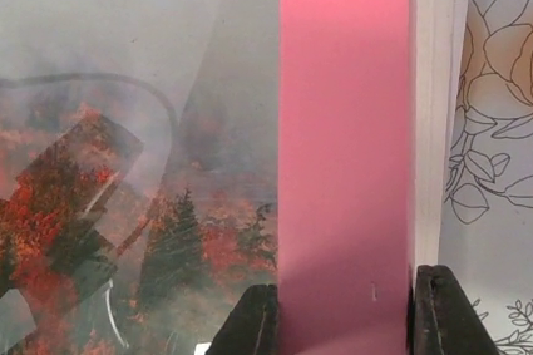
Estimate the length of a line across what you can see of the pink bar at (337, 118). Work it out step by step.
Real size ~ 2.0 cm
Edges: (280, 118), (412, 119)
Size in pixels = sqrt((412 - 280)**2 + (119 - 118)**2) = 132 px
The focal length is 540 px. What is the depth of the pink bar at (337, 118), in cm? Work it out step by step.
Distance = focal length * real size / size in pixels = 540 * 2.0 / 132 = 8.2 cm
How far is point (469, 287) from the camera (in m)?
0.134
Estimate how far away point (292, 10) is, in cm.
8.4
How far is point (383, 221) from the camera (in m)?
0.082
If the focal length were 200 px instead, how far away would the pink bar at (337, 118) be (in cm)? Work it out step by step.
Distance = focal length * real size / size in pixels = 200 * 2.0 / 132 = 3.0 cm
